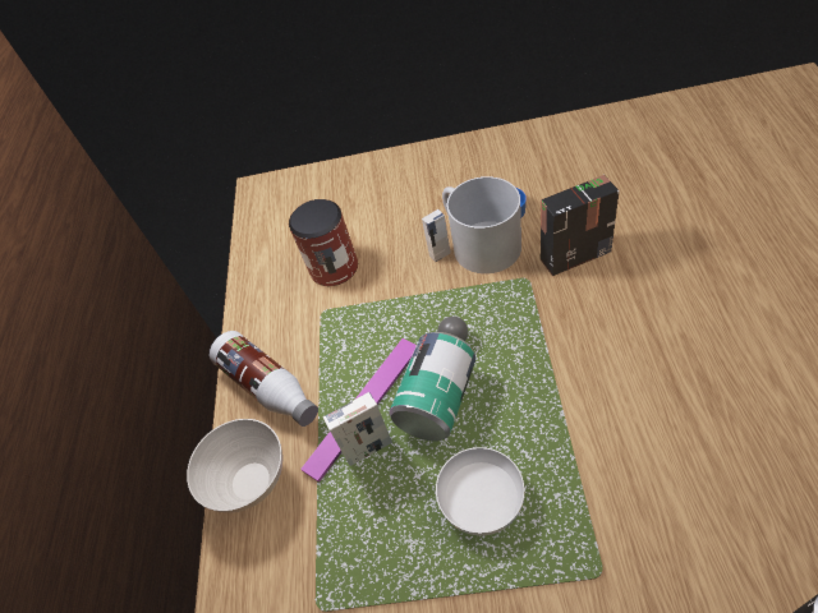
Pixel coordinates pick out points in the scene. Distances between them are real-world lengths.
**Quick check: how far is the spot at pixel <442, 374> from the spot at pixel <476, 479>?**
~12.2 centimeters.

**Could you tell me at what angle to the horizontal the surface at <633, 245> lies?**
~0 deg.

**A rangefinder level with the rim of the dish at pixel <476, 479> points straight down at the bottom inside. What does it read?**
~2.3 centimeters.

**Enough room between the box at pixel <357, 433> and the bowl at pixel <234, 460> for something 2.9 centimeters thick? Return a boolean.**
True

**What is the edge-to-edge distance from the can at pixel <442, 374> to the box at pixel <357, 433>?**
~1.0 centimeters.

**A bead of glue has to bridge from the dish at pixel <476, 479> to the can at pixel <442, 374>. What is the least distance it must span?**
~2.3 centimeters.

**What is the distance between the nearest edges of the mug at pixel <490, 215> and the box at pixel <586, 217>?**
~3.0 centimeters.

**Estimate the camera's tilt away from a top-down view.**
~39 deg.

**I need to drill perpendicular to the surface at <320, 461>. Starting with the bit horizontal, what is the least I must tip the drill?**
~89 deg.

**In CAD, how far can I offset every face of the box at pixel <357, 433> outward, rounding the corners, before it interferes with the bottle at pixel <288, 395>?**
~5.6 centimeters.

